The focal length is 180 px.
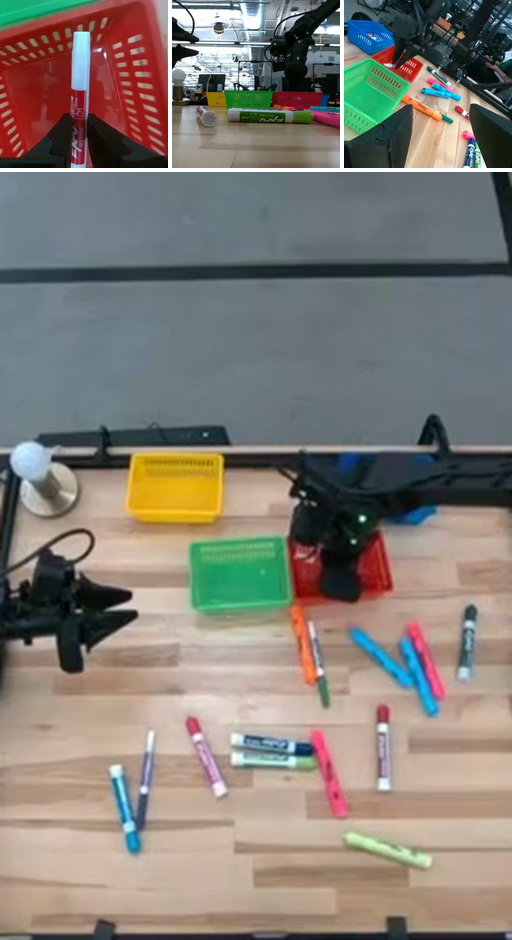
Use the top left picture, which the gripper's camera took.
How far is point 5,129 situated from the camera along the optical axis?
0.399 ft

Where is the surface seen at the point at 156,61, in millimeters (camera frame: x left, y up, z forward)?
(-36, 11, 94)

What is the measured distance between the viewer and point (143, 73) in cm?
10.8

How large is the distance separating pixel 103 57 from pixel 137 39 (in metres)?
0.043

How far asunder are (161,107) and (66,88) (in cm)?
7.2

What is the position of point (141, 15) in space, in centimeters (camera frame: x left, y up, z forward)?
(-2.8, 3.4, 9.2)

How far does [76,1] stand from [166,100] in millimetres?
67

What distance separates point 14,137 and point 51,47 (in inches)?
3.02

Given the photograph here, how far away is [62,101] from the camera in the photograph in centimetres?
14.4

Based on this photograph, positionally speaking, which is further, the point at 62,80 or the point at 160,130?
the point at 62,80

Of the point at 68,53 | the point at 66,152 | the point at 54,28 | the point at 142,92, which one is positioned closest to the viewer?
the point at 66,152

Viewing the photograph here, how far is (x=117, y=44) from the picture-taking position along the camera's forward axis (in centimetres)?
12.8

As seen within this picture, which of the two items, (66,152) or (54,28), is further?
(54,28)

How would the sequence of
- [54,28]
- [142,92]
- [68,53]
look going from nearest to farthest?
1. [54,28]
2. [142,92]
3. [68,53]

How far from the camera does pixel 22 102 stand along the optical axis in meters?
0.142

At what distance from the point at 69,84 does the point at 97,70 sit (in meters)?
0.025

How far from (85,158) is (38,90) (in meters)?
0.068

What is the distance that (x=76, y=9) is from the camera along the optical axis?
87mm

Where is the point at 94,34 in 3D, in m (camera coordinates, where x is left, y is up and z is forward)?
(-0.007, 0.033, 0.120)

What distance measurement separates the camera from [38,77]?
141 millimetres

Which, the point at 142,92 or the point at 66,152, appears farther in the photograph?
the point at 142,92

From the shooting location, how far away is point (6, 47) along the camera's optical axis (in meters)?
0.096

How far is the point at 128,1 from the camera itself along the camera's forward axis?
87 millimetres
